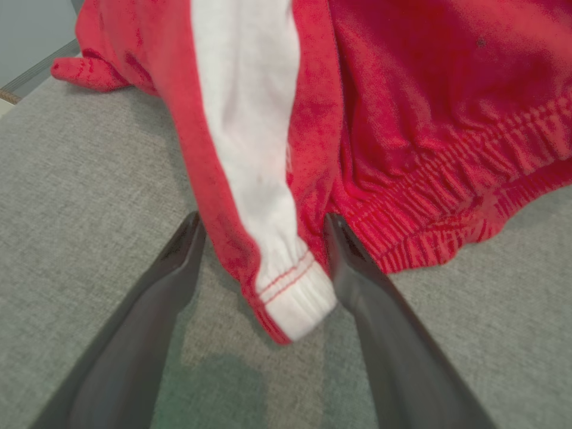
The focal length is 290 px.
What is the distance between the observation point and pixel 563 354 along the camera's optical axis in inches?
4.40

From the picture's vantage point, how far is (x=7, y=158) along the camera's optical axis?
11.5 cm

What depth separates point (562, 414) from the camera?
0.339 feet

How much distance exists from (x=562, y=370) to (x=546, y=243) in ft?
0.16

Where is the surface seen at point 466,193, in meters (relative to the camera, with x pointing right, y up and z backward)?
(0.058, 0.007, -0.098)

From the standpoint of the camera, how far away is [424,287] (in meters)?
0.11

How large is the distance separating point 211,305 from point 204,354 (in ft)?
0.05

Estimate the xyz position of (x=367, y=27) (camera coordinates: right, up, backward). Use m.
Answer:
(0.023, 0.052, -0.081)

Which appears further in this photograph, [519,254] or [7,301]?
[519,254]

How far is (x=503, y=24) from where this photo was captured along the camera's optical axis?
7.0 cm

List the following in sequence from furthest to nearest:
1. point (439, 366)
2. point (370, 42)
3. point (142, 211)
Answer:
point (142, 211) > point (370, 42) > point (439, 366)

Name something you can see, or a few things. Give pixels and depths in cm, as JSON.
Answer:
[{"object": "elastic waistband", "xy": [470, 185], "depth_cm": 9.6}]

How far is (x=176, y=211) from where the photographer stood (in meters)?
0.11

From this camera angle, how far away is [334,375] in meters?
0.10

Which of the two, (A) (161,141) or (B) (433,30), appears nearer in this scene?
(B) (433,30)

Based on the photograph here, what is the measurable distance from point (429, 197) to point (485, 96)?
3.3 cm

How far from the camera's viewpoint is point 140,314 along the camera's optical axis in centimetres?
6.3

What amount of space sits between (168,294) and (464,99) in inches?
3.82
